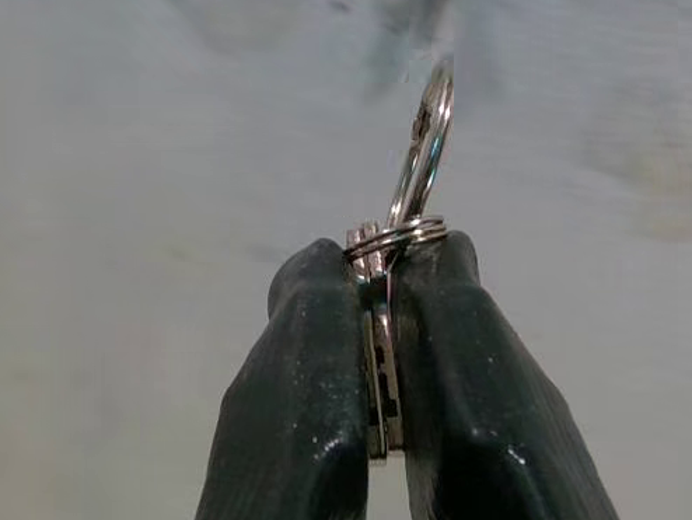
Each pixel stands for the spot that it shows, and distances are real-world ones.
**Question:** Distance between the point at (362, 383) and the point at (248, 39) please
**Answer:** 14.4 inches

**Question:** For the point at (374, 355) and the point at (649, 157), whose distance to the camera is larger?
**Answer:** the point at (649, 157)

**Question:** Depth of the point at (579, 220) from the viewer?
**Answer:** 14.6 inches

